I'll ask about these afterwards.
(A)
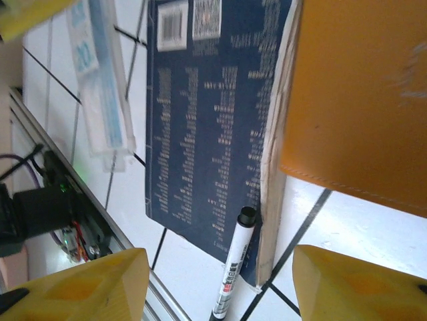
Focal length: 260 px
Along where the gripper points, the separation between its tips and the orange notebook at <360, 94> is 4.4 cm.
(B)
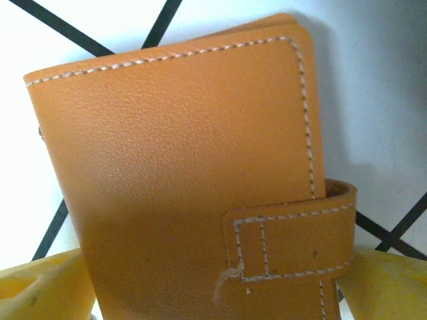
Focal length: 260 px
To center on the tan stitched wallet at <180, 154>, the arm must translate left.
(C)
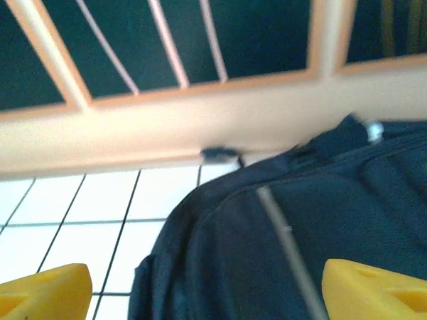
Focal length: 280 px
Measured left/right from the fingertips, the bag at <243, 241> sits 3.9 cm right.
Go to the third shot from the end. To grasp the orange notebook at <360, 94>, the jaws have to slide right.
